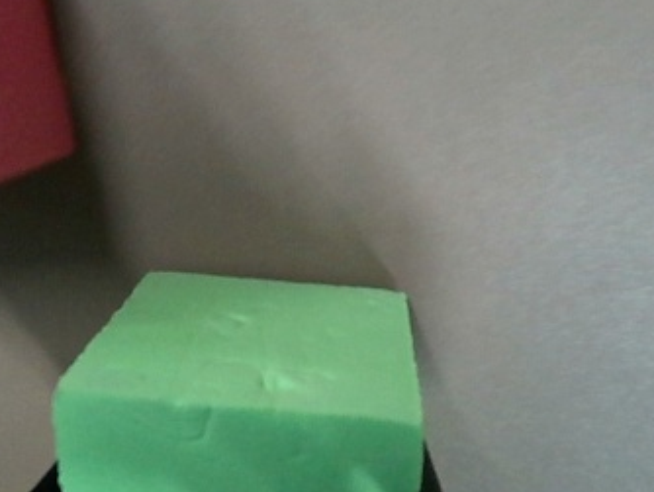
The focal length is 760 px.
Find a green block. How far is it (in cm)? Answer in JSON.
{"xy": [237, 418], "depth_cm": 11.7}
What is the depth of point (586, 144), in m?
0.164
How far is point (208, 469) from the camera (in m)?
0.120
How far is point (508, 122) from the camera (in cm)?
16.5
